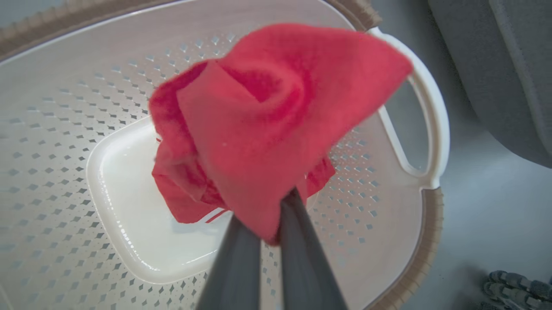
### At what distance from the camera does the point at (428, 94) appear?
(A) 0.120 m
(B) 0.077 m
A

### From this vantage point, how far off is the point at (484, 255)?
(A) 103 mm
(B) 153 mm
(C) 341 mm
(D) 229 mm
C

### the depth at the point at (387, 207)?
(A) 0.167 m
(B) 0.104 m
A

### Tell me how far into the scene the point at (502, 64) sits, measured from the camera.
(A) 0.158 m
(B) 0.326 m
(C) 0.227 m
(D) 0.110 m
C

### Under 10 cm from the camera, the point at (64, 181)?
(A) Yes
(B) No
B

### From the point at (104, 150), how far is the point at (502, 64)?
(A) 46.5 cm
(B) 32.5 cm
A

